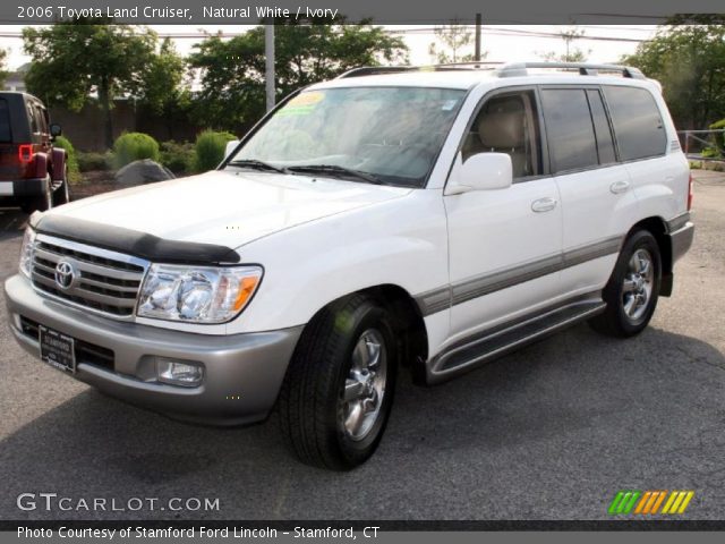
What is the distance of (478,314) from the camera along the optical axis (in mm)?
4293

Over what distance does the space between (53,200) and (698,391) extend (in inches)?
445

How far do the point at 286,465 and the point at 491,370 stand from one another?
1858 millimetres

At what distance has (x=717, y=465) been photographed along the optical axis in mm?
3791

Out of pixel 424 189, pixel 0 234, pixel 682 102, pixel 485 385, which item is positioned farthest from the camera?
pixel 682 102

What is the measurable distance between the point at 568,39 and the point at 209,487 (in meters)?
47.3

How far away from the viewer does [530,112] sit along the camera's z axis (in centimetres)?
479

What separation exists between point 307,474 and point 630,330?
312 centimetres

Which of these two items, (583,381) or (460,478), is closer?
(460,478)

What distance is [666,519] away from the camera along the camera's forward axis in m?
3.32

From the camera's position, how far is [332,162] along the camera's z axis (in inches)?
173

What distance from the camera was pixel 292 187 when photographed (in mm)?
4113

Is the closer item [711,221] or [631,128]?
[631,128]

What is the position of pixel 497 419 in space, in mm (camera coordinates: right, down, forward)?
(751, 820, 4316)

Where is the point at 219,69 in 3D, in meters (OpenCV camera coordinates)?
(-7.39, -10.42, 40.12)

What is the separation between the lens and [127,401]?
3324mm

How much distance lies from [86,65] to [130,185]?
2006cm

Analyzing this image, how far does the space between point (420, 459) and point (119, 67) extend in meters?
34.3

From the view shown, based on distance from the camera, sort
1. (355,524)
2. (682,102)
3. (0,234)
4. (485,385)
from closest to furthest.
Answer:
(355,524)
(485,385)
(0,234)
(682,102)

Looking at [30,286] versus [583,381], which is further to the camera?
[583,381]

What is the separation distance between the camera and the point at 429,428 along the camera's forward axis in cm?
420

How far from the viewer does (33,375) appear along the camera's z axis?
4.87 metres

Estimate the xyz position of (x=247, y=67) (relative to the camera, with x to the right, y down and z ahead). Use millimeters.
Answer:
(-5986, -10645, 40531)
